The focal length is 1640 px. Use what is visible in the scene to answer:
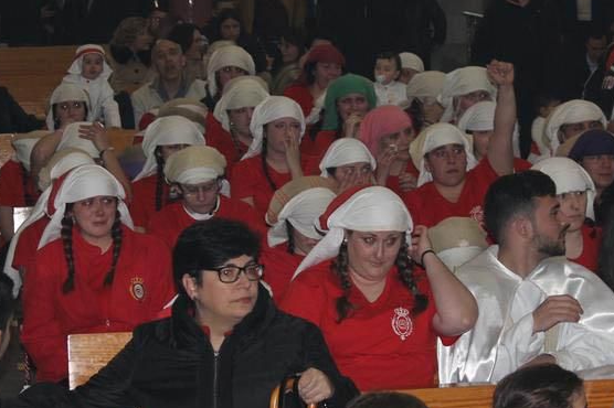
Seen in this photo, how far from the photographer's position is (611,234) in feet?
21.7

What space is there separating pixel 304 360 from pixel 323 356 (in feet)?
0.20

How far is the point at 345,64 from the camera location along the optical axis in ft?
43.2

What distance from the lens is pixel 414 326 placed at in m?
5.99

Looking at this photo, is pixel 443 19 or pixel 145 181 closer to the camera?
pixel 145 181

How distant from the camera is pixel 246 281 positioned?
5101mm

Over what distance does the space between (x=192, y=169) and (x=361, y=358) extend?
1.99 meters

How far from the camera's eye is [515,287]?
20.6ft

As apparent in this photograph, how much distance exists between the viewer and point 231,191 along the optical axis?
8709mm

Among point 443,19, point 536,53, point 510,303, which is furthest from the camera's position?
point 443,19

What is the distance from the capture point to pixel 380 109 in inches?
341

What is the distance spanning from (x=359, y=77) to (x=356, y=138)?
1.18 m

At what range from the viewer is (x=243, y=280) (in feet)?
16.7

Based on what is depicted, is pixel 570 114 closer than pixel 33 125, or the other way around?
pixel 570 114

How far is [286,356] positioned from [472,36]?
13.9m

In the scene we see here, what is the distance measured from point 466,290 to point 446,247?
3.98ft

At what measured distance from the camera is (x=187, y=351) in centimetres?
516

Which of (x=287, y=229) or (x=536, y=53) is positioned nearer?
(x=287, y=229)

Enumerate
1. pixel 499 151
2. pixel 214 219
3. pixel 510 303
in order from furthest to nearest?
pixel 499 151 > pixel 510 303 > pixel 214 219

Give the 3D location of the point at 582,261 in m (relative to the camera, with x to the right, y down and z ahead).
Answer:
(1.20, 0.25, 7.17)

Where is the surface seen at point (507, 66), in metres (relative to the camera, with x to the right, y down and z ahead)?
(1.00, -0.69, 8.24)

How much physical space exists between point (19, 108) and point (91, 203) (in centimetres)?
517

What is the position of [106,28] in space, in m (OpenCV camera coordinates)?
(-2.22, -1.95, 18.03)
